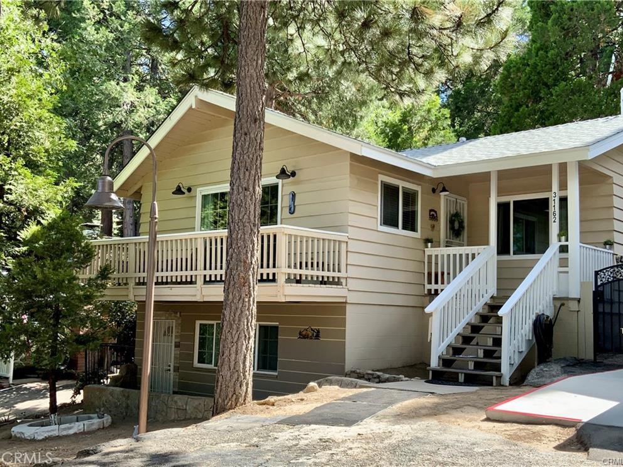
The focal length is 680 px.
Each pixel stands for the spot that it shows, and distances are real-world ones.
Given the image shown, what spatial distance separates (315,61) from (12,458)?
29.1 feet

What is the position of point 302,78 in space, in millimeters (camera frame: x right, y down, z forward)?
(-201, -3315, 14609)

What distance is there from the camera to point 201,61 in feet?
40.6

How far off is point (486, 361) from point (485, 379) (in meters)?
0.45

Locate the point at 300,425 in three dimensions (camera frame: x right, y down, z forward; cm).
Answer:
(-12, 207, 737)

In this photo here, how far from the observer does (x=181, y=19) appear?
11.9 metres

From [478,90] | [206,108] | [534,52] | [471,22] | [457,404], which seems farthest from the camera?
[478,90]

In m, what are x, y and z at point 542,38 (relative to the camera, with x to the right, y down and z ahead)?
(8.42, -7.12, 24.99)

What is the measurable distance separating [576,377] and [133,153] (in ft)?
67.0

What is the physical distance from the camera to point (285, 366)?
41.6 ft

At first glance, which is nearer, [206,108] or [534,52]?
[206,108]

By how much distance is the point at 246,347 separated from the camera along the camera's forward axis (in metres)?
9.34

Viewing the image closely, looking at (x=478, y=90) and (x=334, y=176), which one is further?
(x=478, y=90)

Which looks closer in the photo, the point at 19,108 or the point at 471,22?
the point at 471,22

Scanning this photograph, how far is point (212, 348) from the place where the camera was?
14233 millimetres

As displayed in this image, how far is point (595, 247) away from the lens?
40.2 feet

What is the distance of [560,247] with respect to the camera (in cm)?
1260

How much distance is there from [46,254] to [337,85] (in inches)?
277

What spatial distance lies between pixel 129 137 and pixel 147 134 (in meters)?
16.9

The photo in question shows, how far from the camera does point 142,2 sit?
87.9 feet

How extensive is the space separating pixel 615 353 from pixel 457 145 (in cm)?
650

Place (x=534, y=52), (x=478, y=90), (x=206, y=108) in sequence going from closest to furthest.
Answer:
(x=206, y=108) → (x=534, y=52) → (x=478, y=90)

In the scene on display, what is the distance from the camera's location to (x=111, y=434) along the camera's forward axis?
11592 millimetres
